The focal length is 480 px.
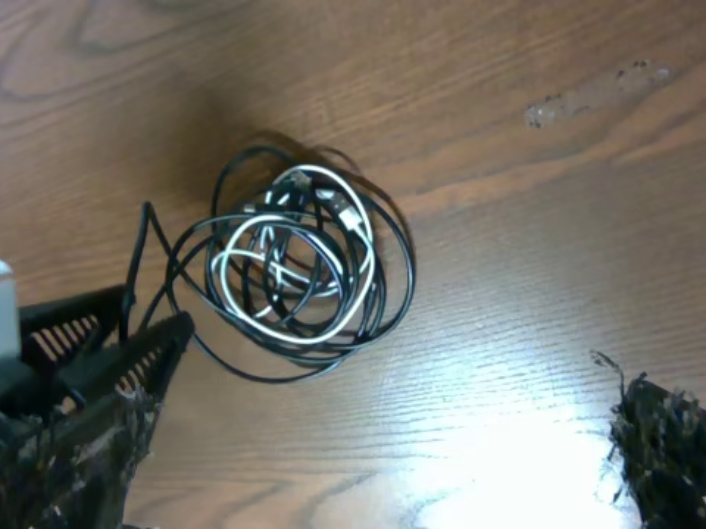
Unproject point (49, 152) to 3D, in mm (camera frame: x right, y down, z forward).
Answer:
(-290, -108, 460)

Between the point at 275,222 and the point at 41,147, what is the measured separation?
0.927ft

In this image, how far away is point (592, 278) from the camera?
302 millimetres

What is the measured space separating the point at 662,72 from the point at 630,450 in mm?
268

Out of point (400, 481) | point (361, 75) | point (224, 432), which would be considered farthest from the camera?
point (224, 432)

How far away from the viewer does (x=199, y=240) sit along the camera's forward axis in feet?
1.335

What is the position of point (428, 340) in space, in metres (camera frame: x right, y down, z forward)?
(0.056, 0.055, 0.349)

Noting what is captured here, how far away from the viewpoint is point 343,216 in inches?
13.55

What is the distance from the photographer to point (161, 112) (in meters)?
0.405

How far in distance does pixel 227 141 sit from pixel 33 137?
224 mm

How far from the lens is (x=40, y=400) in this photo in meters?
0.219

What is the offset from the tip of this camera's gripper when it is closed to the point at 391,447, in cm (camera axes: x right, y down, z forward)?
(2.9, 10.9, 27.8)

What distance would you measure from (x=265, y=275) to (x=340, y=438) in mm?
146

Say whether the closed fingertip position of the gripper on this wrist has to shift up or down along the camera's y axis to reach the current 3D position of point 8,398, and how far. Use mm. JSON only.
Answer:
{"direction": "down", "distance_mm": 24}

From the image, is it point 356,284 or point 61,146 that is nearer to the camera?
point 356,284

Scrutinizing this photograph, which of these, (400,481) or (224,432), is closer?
(400,481)

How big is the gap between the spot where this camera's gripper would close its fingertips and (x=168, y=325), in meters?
0.199

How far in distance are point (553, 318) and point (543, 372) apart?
0.039 m

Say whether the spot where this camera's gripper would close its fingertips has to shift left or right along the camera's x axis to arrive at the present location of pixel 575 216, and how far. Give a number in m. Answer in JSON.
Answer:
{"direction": "right", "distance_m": 0.140}

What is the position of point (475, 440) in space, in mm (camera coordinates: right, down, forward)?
(90, 129, 346)

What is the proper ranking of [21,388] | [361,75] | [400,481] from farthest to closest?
[400,481] → [361,75] → [21,388]

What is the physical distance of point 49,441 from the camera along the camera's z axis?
0.243 feet

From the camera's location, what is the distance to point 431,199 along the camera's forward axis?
33.2 centimetres

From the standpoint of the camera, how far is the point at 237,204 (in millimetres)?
390

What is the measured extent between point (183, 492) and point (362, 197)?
341 millimetres

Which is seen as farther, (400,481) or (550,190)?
(400,481)

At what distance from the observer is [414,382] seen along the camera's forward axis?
0.358 m
